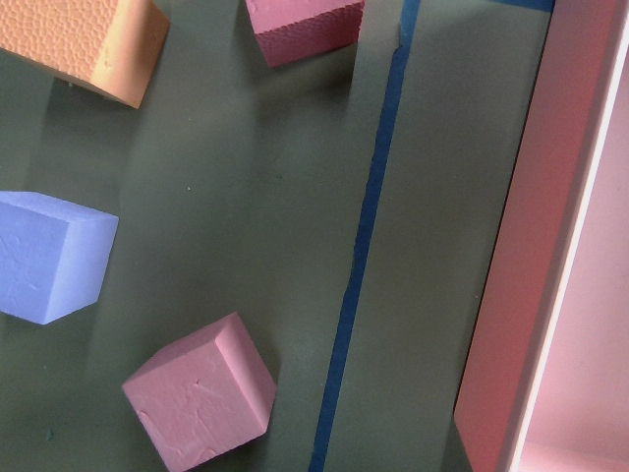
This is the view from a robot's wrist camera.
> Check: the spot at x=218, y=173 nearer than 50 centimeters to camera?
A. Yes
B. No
A
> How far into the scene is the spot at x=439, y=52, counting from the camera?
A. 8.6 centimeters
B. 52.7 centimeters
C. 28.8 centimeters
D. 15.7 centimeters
C
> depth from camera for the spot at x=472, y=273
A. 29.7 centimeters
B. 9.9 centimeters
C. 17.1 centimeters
A
